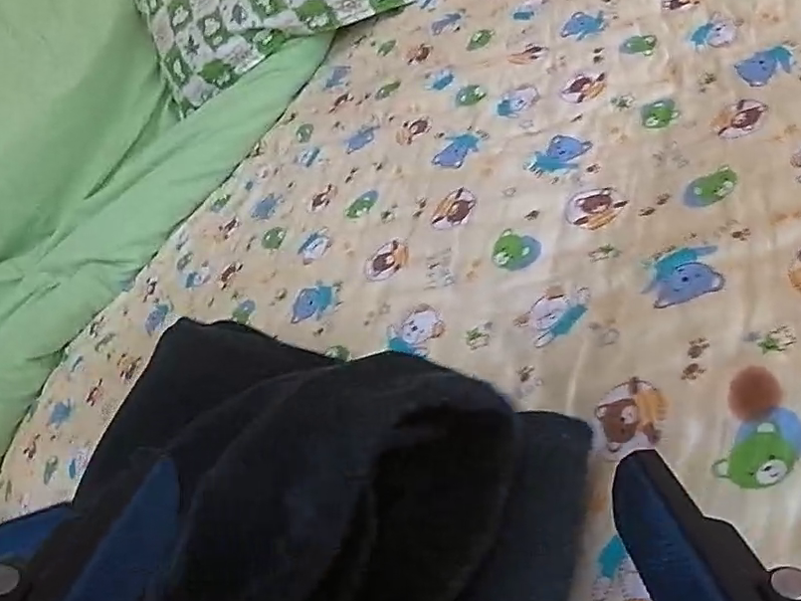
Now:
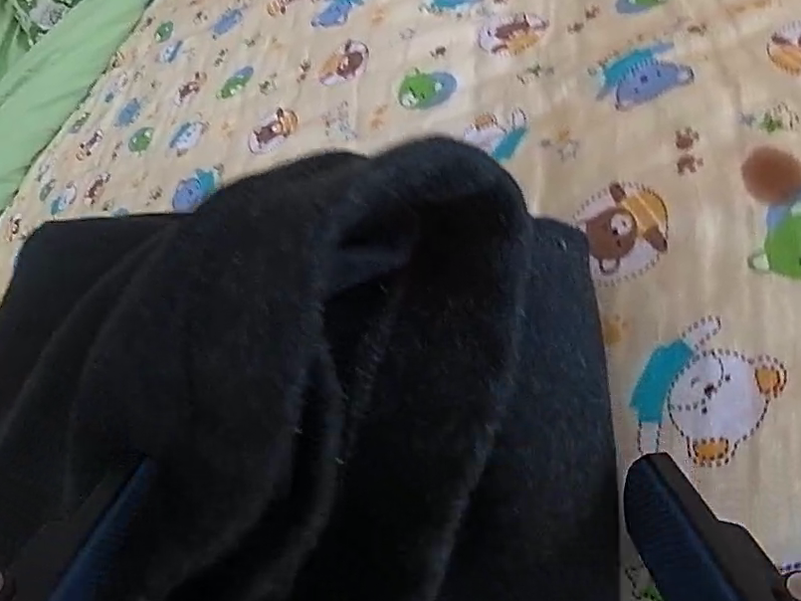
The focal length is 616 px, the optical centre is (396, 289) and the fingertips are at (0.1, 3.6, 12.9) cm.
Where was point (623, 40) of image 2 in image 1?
[679, 235]
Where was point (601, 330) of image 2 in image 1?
[587, 502]
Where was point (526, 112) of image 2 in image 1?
[589, 291]
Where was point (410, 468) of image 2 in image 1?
[406, 583]
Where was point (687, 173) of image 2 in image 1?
[688, 380]
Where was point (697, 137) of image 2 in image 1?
[706, 348]
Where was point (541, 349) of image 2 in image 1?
[523, 516]
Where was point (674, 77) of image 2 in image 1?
[708, 281]
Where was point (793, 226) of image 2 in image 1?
[756, 442]
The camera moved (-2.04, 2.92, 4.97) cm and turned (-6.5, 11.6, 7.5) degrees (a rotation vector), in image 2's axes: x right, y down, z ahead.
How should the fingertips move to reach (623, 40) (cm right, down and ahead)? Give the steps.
Same point in image 1: (679, 235)
Lens distortion: too large to triangulate
Depth by eye ≈ 20.2 cm
Right of the camera ≈ 8.4 cm
Down from the camera ≈ -9.2 cm
From the fingertips = (right, down, depth) - fingertips = (8.4, -9.2, 20.2) - (0.1, 3.6, 12.9) = (8.3, -12.8, 7.3) cm
If I closed now, would that point be between the fingertips? no
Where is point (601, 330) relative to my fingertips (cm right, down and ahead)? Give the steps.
Same point in image 1: (587, 502)
Lens distortion: too large to triangulate
Depth by eye ≈ 13.9 cm
Right of the camera ≈ 4.8 cm
Down from the camera ≈ 1.0 cm
From the fingertips = (right, down, depth) - fingertips = (4.8, 1.0, 13.9) - (0.1, 3.6, 12.9) = (4.7, -2.6, 1.0) cm
If I closed now, would that point be between the fingertips? no
